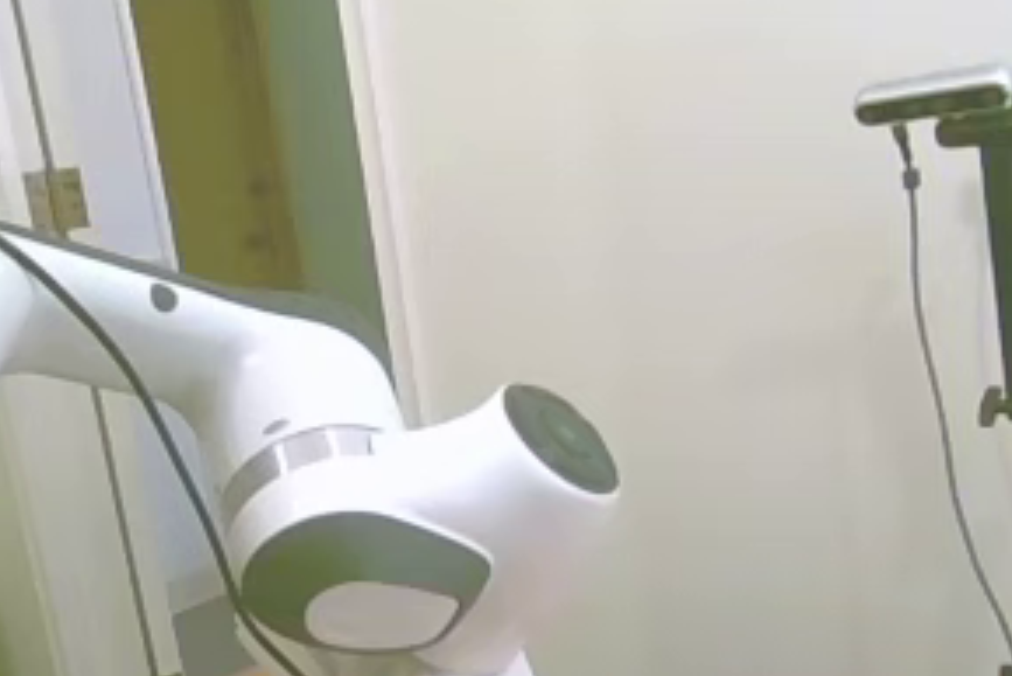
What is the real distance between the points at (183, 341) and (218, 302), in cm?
2.5
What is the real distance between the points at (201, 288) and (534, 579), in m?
0.201
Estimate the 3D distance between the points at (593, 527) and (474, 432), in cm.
7.1
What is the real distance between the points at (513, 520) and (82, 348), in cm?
20.1
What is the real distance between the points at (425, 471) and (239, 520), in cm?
8.3
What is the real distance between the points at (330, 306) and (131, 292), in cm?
10.4
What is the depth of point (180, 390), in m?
0.645
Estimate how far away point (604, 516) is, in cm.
62.9
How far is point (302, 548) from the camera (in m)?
0.575
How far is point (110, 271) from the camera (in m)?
0.587
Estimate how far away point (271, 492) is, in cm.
58.8
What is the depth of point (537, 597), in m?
0.647
